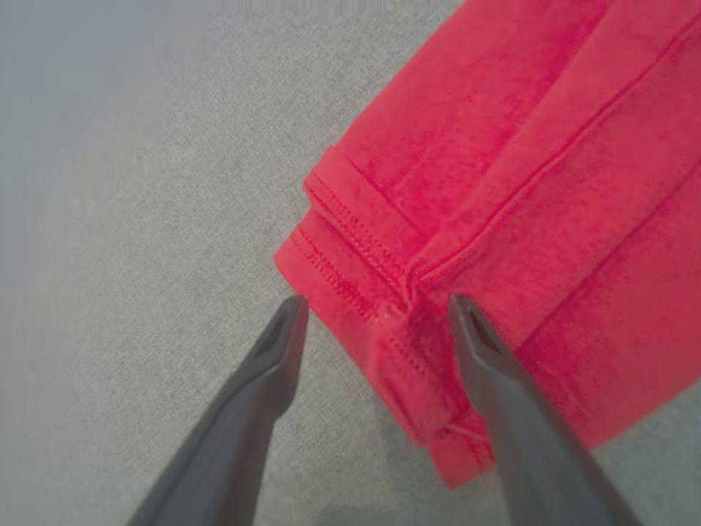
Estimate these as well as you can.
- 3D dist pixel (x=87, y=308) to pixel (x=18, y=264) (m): 0.14
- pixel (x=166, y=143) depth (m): 0.22
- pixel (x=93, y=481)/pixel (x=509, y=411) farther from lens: pixel (x=93, y=481)
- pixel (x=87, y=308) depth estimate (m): 0.22
